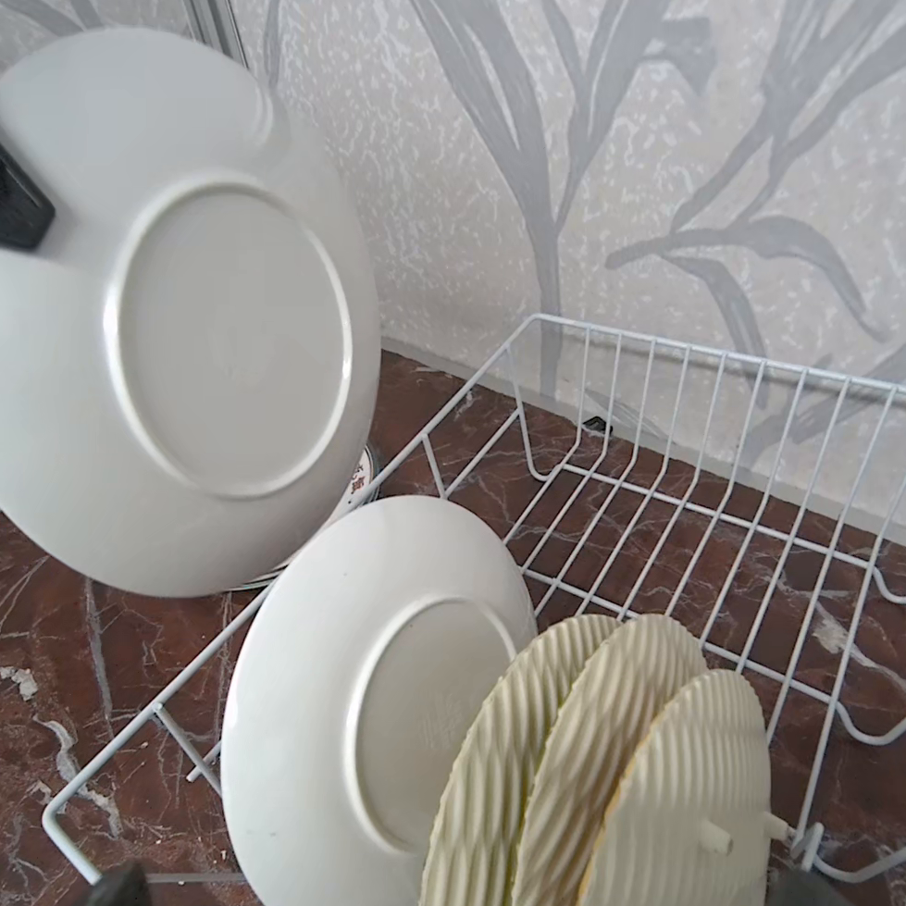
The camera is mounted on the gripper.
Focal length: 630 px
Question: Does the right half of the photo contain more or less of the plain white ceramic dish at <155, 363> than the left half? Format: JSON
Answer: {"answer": "less"}

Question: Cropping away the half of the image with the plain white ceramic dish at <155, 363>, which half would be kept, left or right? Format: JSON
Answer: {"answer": "right"}

